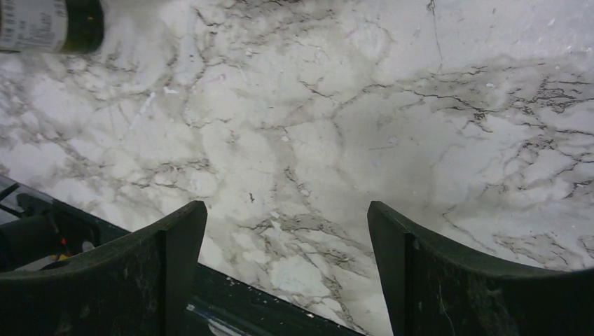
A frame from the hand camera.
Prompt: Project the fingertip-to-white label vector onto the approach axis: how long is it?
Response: Approximately 177 millimeters

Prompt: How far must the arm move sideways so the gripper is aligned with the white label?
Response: Left by 220 millimeters

